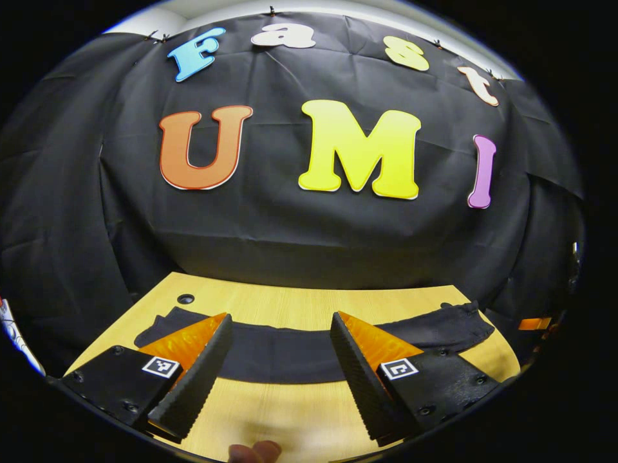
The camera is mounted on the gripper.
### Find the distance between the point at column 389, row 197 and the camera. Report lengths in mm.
537

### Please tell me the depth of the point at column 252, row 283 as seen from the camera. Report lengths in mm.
653

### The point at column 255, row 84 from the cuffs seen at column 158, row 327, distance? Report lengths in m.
0.792

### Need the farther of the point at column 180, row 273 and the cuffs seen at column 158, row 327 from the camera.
point at column 180, row 273

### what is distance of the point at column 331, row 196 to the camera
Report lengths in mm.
537

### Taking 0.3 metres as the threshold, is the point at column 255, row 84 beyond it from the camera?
yes

